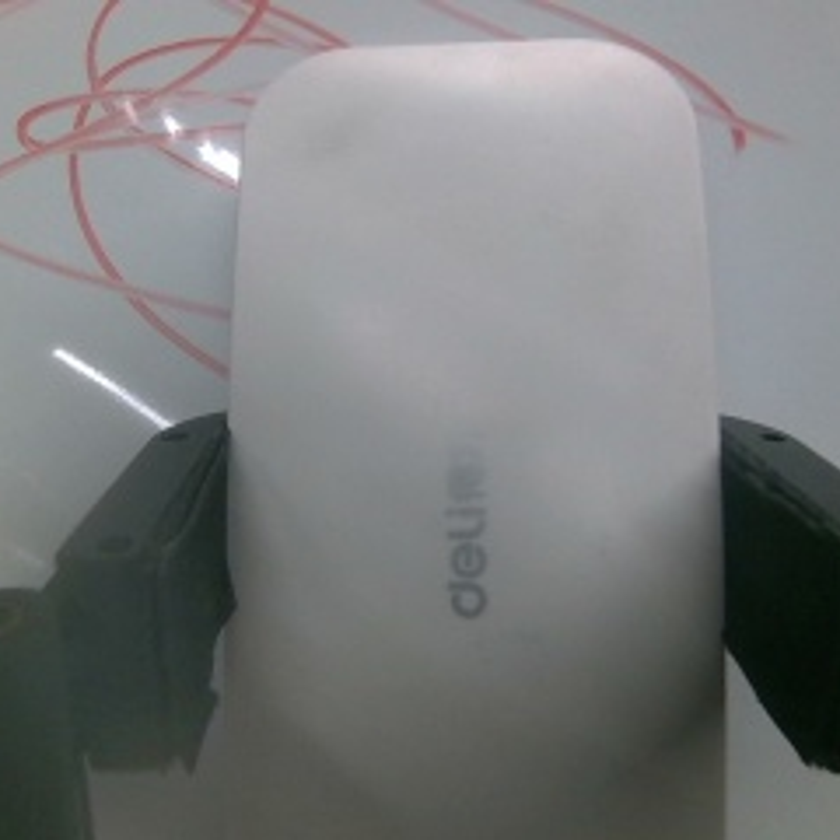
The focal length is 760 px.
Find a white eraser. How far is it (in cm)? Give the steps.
Pixel: (474, 638)
Opposite edges: (232, 441), (715, 441)
Size in pixels = 715 - 232 = 483 px
Real size ≈ 5.7 cm
Distance = focal length * real size / size in pixels = 760 * 5.7 / 483 = 9.0 cm
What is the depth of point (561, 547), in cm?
8.6
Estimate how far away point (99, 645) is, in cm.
6.9
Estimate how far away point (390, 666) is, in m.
0.087
